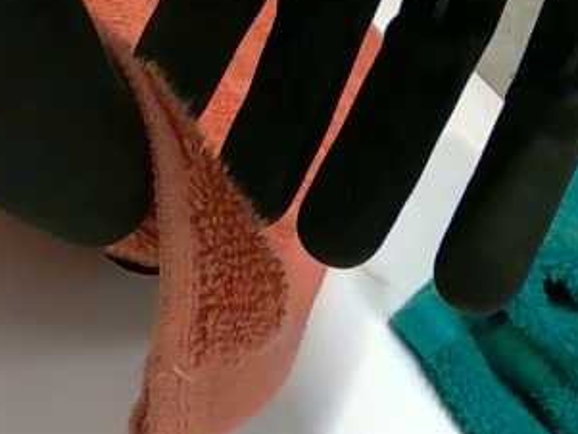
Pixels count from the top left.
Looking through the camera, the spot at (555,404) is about 23.8 cm away.
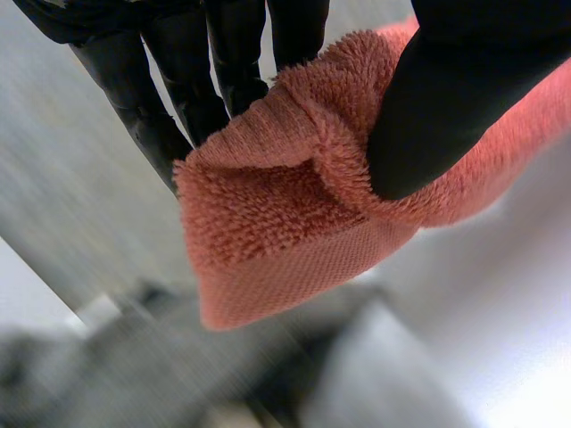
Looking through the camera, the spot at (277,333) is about 26.8 cm away.
